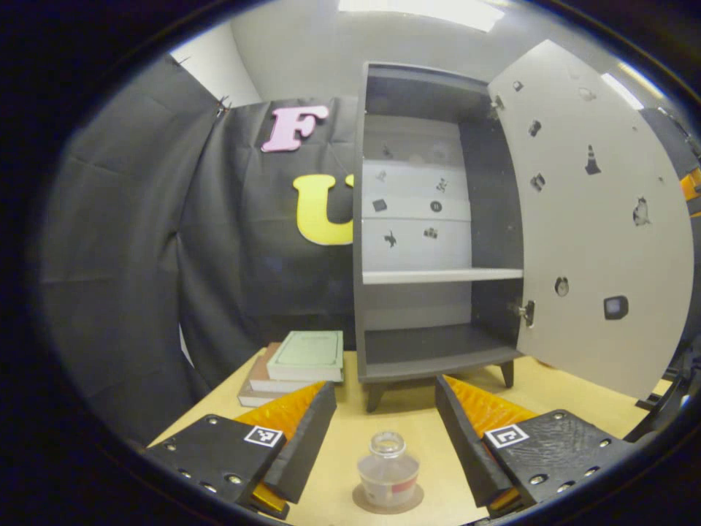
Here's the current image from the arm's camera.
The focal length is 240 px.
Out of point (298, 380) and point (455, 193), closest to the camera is point (298, 380).
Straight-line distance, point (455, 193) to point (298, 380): 84.2 cm.
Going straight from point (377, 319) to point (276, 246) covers 52.3 cm.
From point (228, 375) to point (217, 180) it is 106.4 cm.
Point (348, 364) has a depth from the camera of 76.0 cm.
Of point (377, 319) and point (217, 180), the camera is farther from point (217, 180).
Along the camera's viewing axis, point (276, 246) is 92.1 cm out.
